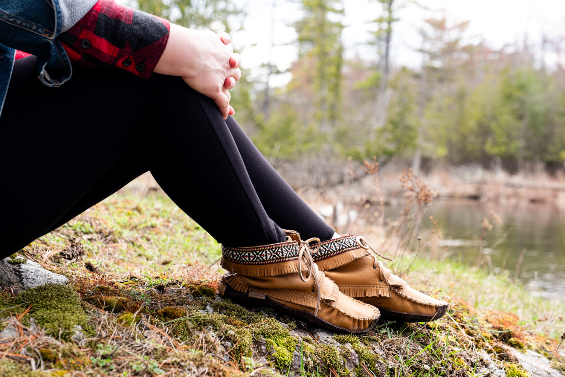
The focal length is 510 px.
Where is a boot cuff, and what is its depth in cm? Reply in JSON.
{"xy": [262, 260], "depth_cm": 76.4}
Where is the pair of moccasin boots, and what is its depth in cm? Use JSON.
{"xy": [325, 282], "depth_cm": 80.2}
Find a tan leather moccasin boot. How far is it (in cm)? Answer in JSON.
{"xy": [291, 286], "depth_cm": 78.2}
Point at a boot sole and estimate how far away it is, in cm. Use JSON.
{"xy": [289, 311], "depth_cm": 79.7}
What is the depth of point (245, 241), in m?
0.757
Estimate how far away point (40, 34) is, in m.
0.594
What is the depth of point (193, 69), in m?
0.671
